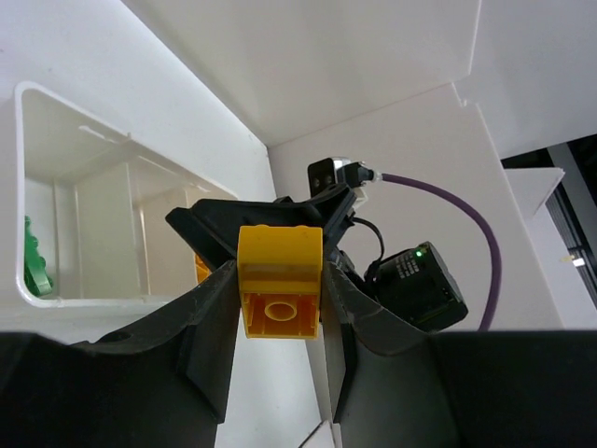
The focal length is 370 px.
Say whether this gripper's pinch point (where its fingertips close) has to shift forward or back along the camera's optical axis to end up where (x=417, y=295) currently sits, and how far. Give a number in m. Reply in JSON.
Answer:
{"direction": "forward", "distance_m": 0.142}

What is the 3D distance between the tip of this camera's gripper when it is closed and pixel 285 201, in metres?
0.201

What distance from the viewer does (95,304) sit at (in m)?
0.229

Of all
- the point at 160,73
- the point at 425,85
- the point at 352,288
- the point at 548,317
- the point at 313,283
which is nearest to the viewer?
the point at 352,288

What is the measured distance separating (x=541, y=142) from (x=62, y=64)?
61.10 inches

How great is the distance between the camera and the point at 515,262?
0.788 meters

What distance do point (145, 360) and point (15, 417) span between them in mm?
20

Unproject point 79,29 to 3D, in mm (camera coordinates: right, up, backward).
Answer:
(-254, 230, -415)

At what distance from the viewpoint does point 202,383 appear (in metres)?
0.085

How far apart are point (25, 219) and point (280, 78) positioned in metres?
0.610

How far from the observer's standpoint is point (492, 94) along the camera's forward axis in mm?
1022

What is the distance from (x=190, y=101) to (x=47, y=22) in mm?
270

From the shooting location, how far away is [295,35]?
0.669 meters

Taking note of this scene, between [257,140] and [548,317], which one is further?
[257,140]

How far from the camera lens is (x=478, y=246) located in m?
0.819

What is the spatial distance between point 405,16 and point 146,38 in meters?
0.461

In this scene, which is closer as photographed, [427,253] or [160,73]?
[427,253]

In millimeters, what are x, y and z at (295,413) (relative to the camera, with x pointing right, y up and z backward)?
(-10, -351, -689)

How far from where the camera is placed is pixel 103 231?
1.049 ft

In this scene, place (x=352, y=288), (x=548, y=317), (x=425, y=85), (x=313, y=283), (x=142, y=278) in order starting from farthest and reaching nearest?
(x=425, y=85) → (x=548, y=317) → (x=142, y=278) → (x=313, y=283) → (x=352, y=288)

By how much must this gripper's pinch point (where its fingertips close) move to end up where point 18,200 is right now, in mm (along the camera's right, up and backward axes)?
(-149, 32, -49)

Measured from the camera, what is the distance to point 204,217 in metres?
0.231

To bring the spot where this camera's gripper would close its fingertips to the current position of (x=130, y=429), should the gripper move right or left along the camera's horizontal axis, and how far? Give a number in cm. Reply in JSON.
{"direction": "left", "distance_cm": 2.0}

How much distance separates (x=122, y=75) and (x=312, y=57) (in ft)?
1.299

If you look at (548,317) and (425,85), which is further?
(425,85)

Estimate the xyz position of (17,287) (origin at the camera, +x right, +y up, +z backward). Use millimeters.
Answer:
(-146, -30, -186)

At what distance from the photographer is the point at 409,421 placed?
0.048 m
